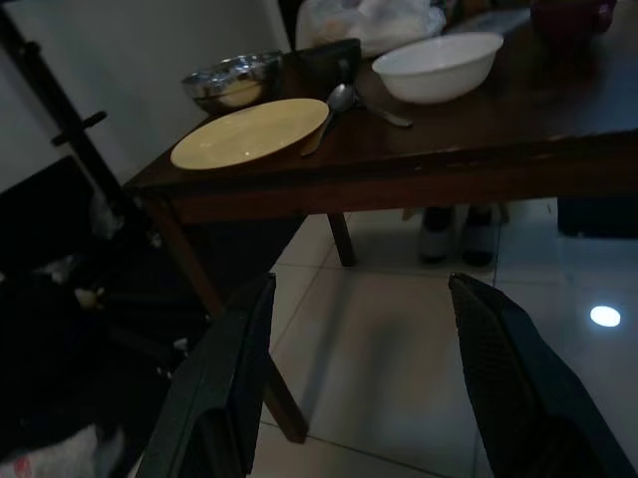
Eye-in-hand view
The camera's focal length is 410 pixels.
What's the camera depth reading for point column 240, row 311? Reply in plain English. It's roughly 8.8 cm from the lens.
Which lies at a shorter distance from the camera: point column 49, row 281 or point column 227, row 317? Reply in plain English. I'd say point column 227, row 317.
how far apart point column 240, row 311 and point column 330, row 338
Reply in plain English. Looks like 102.6 cm.
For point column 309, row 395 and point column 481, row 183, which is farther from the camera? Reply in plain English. Point column 309, row 395, by depth.
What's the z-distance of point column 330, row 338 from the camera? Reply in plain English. The camera is 107.9 cm from point column 330, row 338.
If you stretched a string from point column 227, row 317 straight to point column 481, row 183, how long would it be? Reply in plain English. Looks like 34.9 cm.
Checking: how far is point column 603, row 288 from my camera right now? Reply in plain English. Somewhere near 96.4 cm.
